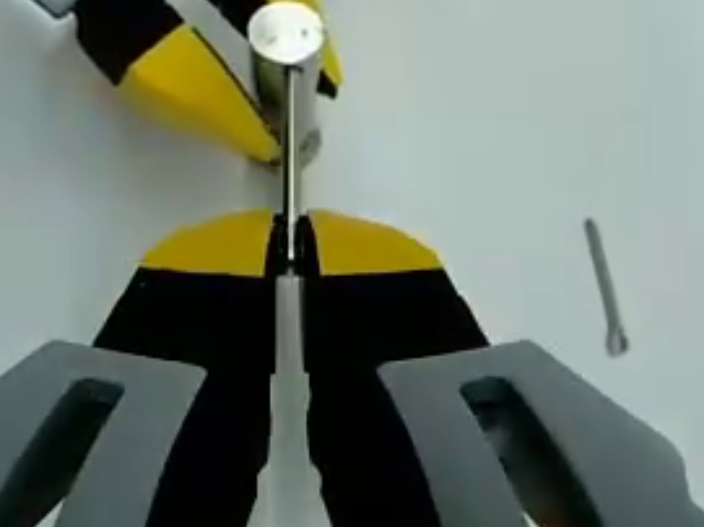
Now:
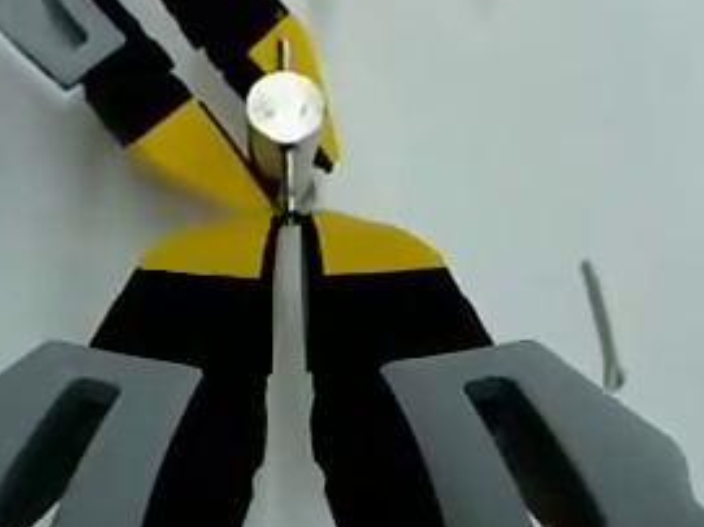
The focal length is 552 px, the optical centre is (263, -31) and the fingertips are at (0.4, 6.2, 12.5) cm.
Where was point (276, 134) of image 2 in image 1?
[278, 56]
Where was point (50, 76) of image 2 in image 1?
[42, 6]
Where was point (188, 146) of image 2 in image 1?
[183, 70]
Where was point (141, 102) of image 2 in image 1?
[133, 28]
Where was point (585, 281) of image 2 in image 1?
[588, 239]
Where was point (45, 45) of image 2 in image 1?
out of view
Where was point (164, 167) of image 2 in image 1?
[158, 89]
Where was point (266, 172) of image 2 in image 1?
[267, 91]
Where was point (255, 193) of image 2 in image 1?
[255, 123]
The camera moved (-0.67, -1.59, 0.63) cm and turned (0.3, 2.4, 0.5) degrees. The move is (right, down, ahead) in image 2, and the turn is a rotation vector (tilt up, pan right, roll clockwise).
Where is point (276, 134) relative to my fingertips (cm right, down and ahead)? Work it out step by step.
In image 1: (278, 56)
Lens distortion: small
With the camera's turn undone = (278, 56) rotated by (-0.3, -2.4, -0.5) degrees = (256, 59)
Disparity in y = 59 - 134 = -75 px
Pixels from centre = 59 - (-31) = 90 px
Depth = (focal length * move down - pixels from centre * move ahead) / disparity = (552 * (-1.59) - 90 * 0.63) / (-75) = (-877.68 - 56.7) / (-75) = -934.38 / (-75) = 12.5 cm
Right of the camera: about 0.3 cm
Down from the camera: about 3.9 cm
From the fingertips = (right, down, depth) - fingertips = (0.3, 3.9, 12.5) - (0.4, 6.2, 12.5) = (-0.1, -2.3, 0.0) cm
Is that point where the fingertips would close? no
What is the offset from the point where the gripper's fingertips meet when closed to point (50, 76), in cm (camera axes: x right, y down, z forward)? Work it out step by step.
In image 1: (42, 6)
Lens distortion: too large to triangulate
Depth: about 13.1 cm
Right of the camera: about -5.4 cm
Down from the camera: about 2.7 cm
From the fingertips = (right, down, depth) - fingertips = (-5.4, 2.7, 13.1) - (0.4, 6.2, 12.5) = (-5.8, -3.5, 0.6) cm
Is that point where the fingertips would close? no
